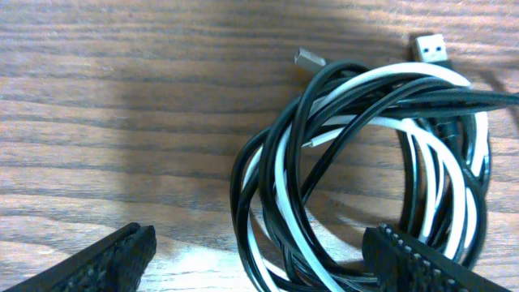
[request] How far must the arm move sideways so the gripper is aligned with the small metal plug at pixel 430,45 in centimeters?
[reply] right 7.8cm
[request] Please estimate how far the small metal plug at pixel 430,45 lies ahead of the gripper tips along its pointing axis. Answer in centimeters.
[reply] about 5.7cm
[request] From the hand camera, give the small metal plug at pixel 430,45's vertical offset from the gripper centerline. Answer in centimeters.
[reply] up 6.1cm
